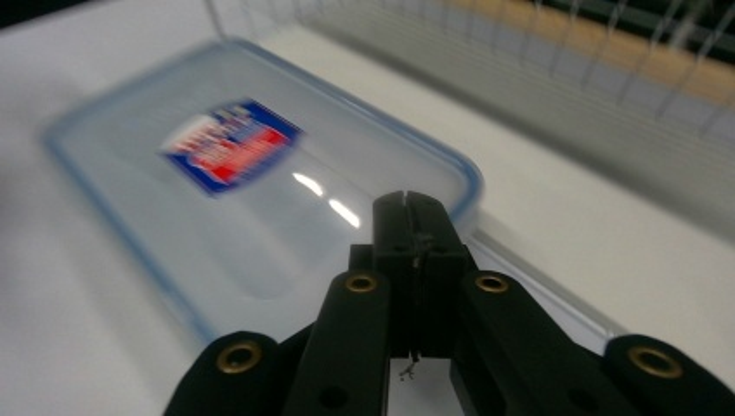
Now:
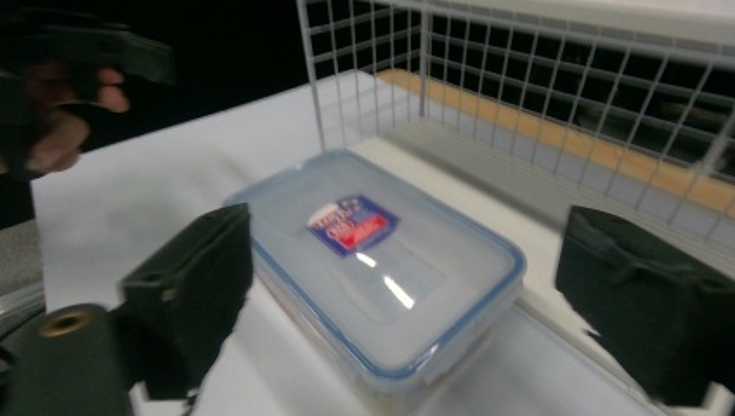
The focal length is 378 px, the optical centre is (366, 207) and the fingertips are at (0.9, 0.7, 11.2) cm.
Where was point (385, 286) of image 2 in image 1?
[277, 232]
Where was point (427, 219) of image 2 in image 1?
[346, 129]
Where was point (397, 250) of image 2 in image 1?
[300, 178]
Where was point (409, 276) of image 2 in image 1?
[317, 213]
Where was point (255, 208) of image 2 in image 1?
[92, 129]
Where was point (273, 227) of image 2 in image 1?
[111, 155]
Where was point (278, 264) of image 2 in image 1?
[114, 211]
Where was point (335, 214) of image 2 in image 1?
[205, 130]
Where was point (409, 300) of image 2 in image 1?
[313, 252]
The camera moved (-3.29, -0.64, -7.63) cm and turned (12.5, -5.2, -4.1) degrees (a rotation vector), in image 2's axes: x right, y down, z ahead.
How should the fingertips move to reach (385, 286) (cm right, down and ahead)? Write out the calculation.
Same point in image 1: (277, 232)
Lens distortion: small
With the camera's turn undone = (277, 232) rotated by (-12.5, 5.2, 4.1) degrees = (305, 311)
Parallax in x = 305 - 385 = -80 px
Pixels from centre = 305 - 366 = -61 px
Depth = (focal length * move right - pixels from centre * move ahead) / parallax = (378 * (-3.29) - (-61) * (-7.63)) / (-80) = (-1243.62 - 465.43) / (-80) = -1709.05 / (-80) = 21.4 cm
Right of the camera = (x - centre x) * depth / focal length = (385 - 366) * 21.4 / 378 = 1.1 cm
Down from the camera = (y - centre y) * depth / focal length = (286 - 207) * 21.4 / 378 = 4.5 cm
Offset = (right, down, depth) - fingertips = (1.1, 4.5, 21.4) - (0.9, 0.7, 11.2) = (0.2, 3.8, 10.2) cm
Is that point where the fingertips would close? no
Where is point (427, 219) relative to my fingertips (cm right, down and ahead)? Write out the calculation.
Same point in image 1: (346, 129)
Lens distortion: small
With the camera's turn undone = (346, 129) rotated by (-12.5, 5.2, 4.1) degrees = (383, 213)
Parallax in x = 383 - 427 = -44 px
Pixels from centre = 383 - 366 = 17 px
Depth = (focal length * move right - pixels from centre * move ahead) / parallax = (378 * (-3.29) - 17 * (-7.63)) / (-44) = (-1243.62 - (-129.71)) / (-44) = -1113.91 / (-44) = 25.3 cm
Right of the camera = (x - centre x) * depth / focal length = (427 - 366) * 25.3 / 378 = 4.1 cm
Down from the camera = (y - centre y) * depth / focal length = (219 - 207) * 25.3 / 378 = 0.8 cm
Offset = (right, down, depth) - fingertips = (4.1, 0.8, 25.3) - (0.9, 0.7, 11.2) = (3.2, 0.1, 14.1) cm
Is that point where the fingertips would close? no
